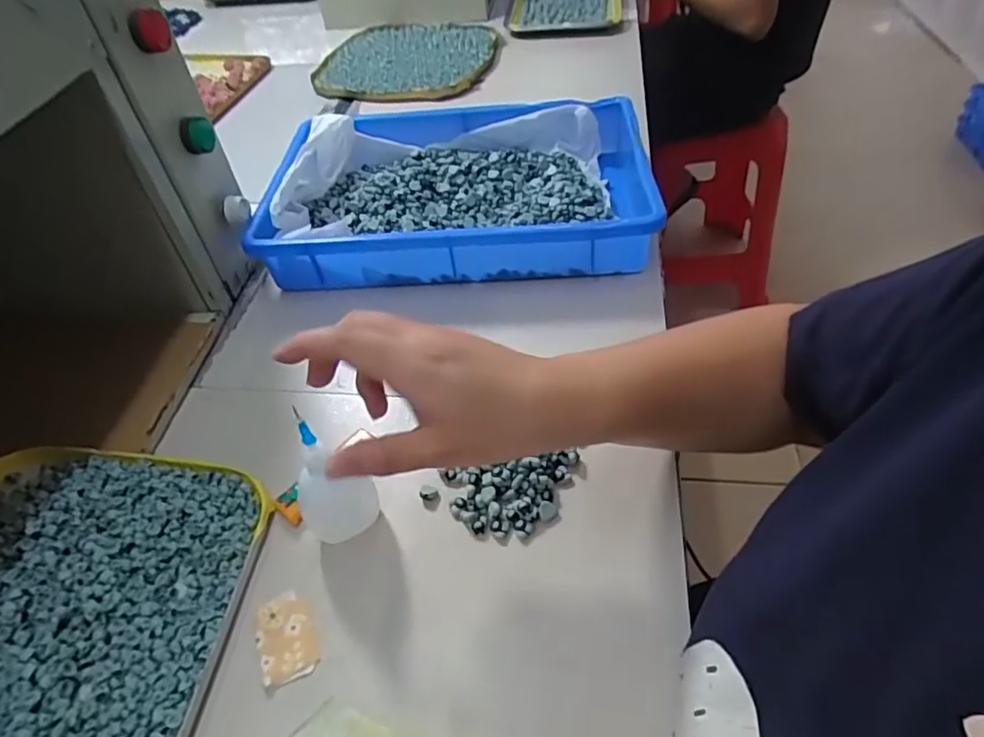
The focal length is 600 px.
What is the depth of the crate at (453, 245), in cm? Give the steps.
Edge pixels: (245, 232), (663, 205)
Physical span ≈ 42.0 cm
Apparent span = √((663 - 245)² + (232 - 205)²) = 419 px
Depth = focal length · physical span / apparent span = 600 · 42.0 / 419 = 60.1 cm
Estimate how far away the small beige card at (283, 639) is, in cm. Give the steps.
Edge pixels: (288, 591), (288, 683)
Physical span ≈ 5.3 cm
Apparent span = 683 - 591 = 92 px
Depth = focal length · physical span / apparent span = 600 · 5.3 / 92 = 34.6 cm
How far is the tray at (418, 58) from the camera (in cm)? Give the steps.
Edge pixels: (320, 63), (493, 62)
Physical span ≈ 26.8 cm
Apparent span = √((493 - 320)² + (63 - 62)²) = 173 px
Depth = focal length · physical span / apparent span = 600 · 26.8 / 173 = 92.9 cm
